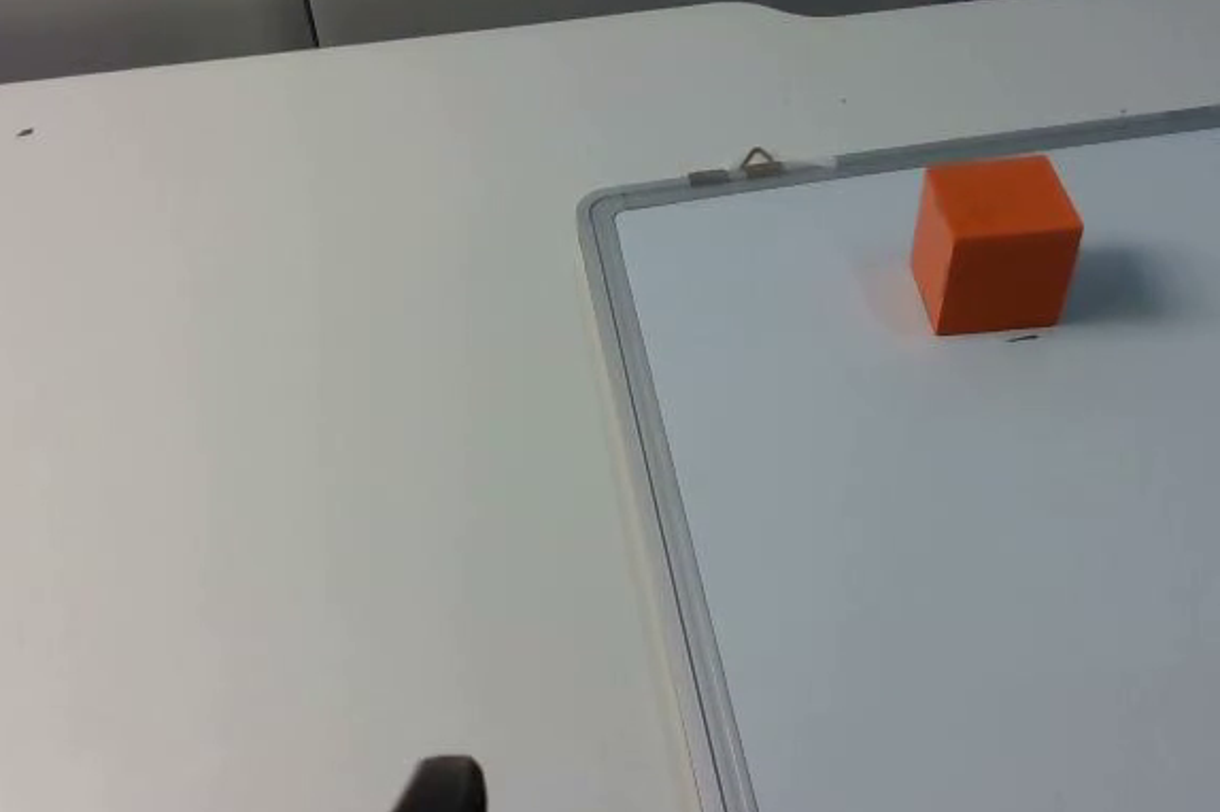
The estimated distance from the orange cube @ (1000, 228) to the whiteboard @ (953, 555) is 12.9 cm.
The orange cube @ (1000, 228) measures 6.7 cm across.
